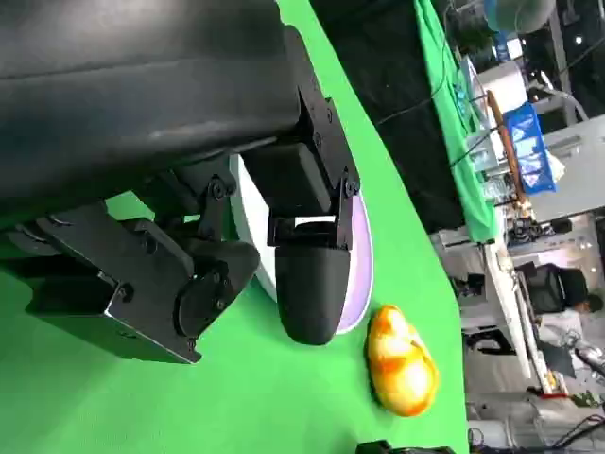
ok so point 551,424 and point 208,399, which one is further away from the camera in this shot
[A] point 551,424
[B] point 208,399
[A]
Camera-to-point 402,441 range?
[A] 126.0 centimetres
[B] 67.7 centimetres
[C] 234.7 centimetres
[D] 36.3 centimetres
[D]
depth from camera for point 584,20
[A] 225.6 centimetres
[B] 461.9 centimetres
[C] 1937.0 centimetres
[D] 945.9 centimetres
[B]
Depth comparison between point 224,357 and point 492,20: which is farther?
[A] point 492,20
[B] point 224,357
[A]
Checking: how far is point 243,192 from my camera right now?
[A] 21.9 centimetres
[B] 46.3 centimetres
[A]
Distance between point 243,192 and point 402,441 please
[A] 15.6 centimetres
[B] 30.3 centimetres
[B]
